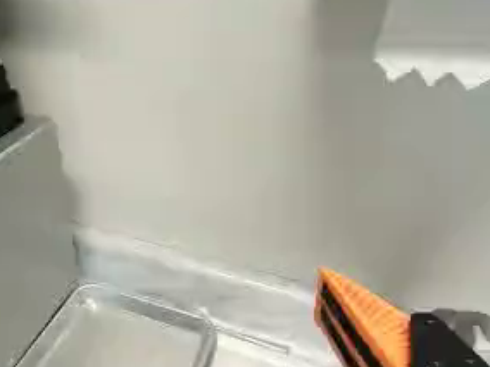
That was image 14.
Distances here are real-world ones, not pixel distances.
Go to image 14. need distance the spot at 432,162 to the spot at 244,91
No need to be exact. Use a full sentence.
The 3D distance between the spot at 432,162 and the spot at 244,91 comes to 0.22 m.
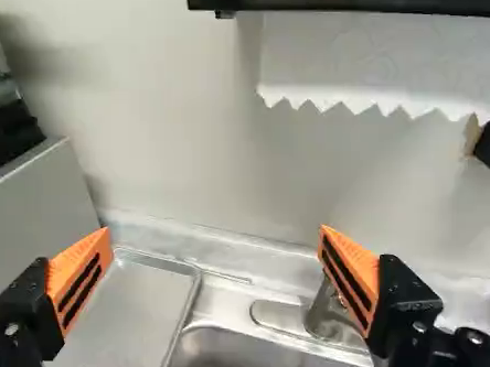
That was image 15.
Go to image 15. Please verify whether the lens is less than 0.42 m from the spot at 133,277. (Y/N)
N
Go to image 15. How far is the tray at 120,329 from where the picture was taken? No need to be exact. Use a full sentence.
The picture puts the tray at 120,329 at a depth of 0.49 m.
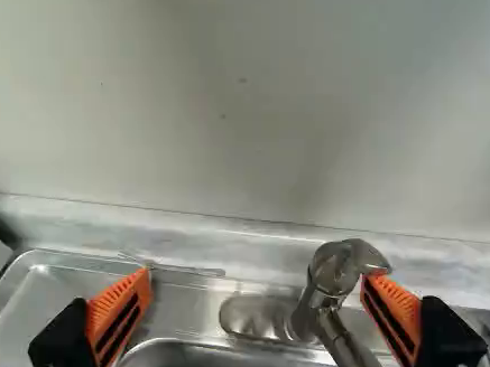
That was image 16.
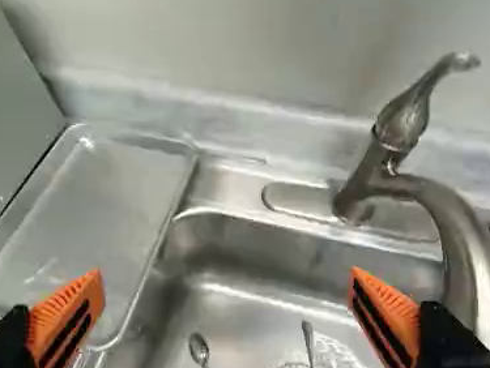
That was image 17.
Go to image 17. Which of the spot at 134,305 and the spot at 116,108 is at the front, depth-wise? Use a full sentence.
Of the spot at 134,305 and the spot at 116,108, the camera is closer to the spot at 134,305.
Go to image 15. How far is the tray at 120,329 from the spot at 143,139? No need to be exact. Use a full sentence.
Measured point to point, the tray at 120,329 and the spot at 143,139 are 0.37 m apart.
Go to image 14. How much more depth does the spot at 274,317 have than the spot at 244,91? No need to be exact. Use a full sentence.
The depth offset of the spot at 274,317 relative to the spot at 244,91 is 0.13 m.
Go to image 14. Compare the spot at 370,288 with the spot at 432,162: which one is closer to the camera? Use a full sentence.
Between the spot at 370,288 and the spot at 432,162, the one closer to the camera is the spot at 432,162.
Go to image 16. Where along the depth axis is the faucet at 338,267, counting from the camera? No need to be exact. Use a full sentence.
Along the camera's viewing axis, the faucet at 338,267 is 0.24 m out.
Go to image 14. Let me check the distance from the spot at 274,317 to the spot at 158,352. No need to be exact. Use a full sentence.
In the real scene, the spot at 274,317 and the spot at 158,352 are separated by 0.18 m, point to point.
